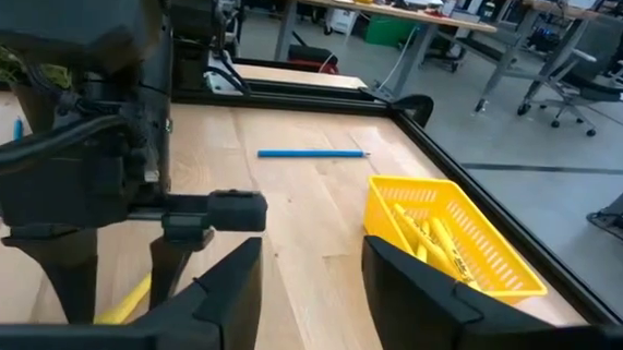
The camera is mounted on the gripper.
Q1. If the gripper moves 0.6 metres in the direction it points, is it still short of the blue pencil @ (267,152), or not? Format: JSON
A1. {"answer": false}

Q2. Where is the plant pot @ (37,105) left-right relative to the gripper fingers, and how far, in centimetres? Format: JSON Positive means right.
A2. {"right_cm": -24.7}

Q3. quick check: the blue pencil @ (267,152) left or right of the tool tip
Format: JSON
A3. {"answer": "left"}

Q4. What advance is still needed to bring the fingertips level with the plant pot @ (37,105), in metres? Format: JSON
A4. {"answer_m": 0.253}

